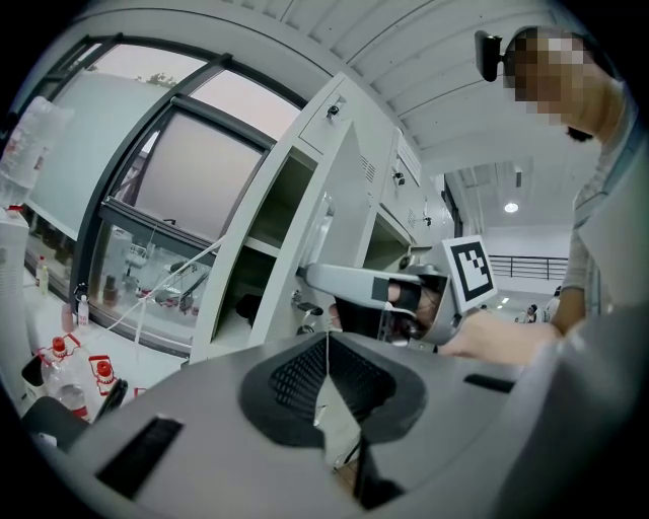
Is the point at (267, 141) farther from the camera than the point at (457, 322), or is it the other way around? Reply in plain English. -> The point at (267, 141) is further away.
If I'm looking through this camera, how far away is the point at (216, 342)? In millimetres, please. Reply in plain English. -> Approximately 223 mm.
Estimate the camera's range to the point at (416, 254). In millimetres, please. Reply in plain English. -> Maybe 546 mm.
How far into the scene is the point at (237, 129), counting from the camera? In millimetres, please. Reply in plain English. -> The camera is 742 mm from the point at (237, 129).
What's the distance to the point at (389, 148) from the camera position? In millimetres, please. Reply in plain English. -> Estimated at 481 mm.
